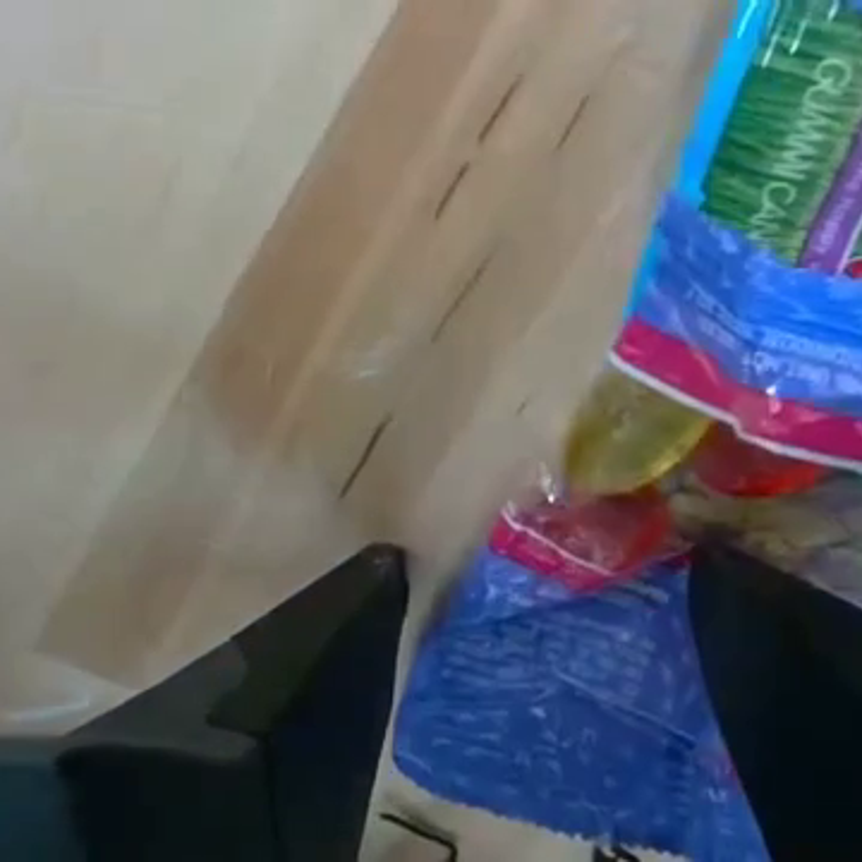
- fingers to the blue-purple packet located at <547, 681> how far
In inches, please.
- 0.7 inches
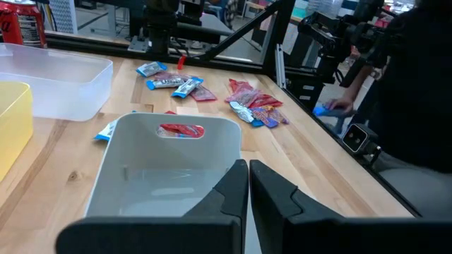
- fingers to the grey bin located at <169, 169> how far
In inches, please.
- 8.2 inches
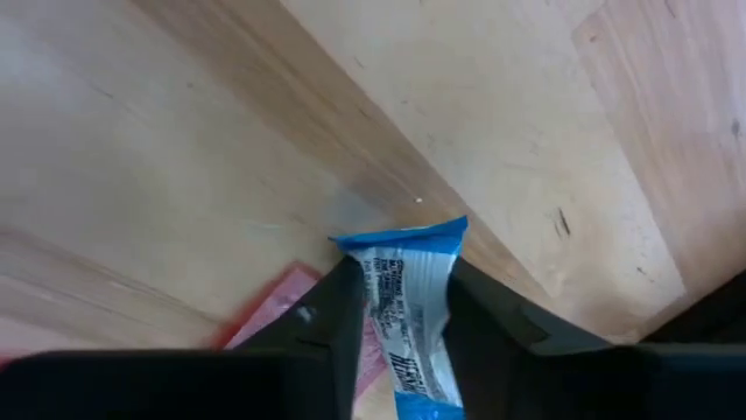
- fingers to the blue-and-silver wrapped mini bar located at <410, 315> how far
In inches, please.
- 0.6 inches
